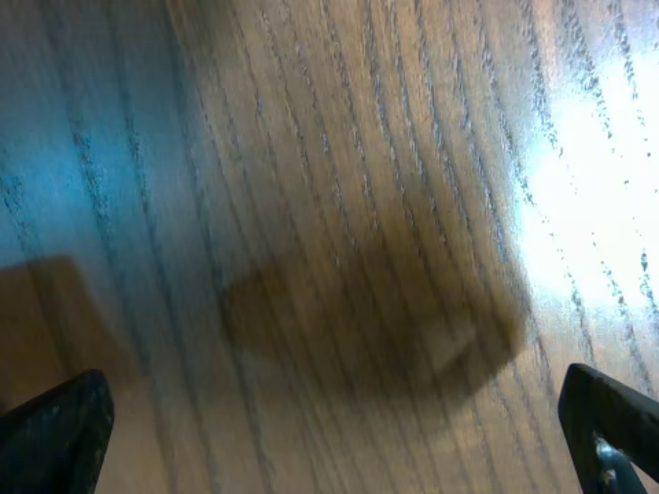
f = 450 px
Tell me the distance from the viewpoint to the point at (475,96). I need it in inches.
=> 3.6
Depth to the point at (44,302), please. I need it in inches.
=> 4.8
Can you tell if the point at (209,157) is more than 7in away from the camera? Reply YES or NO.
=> NO
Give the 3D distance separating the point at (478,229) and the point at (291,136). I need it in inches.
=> 1.8
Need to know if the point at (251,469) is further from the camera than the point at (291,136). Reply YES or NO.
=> YES
